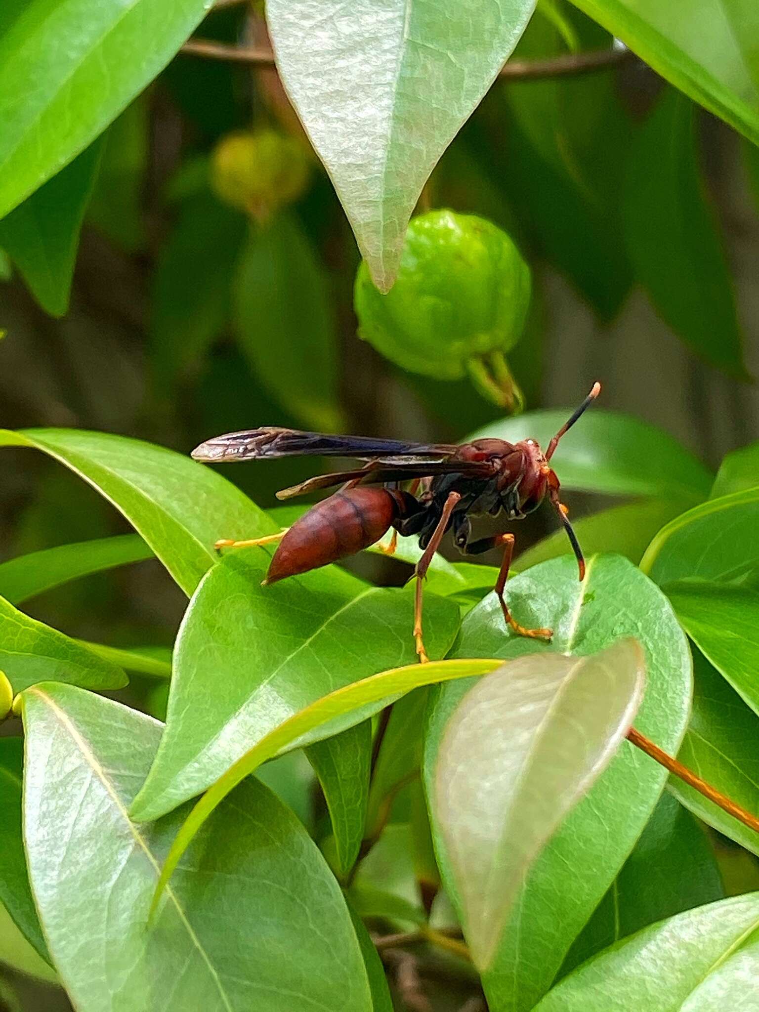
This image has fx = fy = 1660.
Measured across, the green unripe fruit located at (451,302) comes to 14 millimeters.
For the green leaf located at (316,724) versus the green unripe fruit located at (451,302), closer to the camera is the green leaf.
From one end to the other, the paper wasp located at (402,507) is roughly 29 millimeters.
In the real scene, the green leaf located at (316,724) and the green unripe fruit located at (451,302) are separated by 55 millimeters, point to point.
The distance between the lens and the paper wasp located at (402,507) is 130 millimeters.
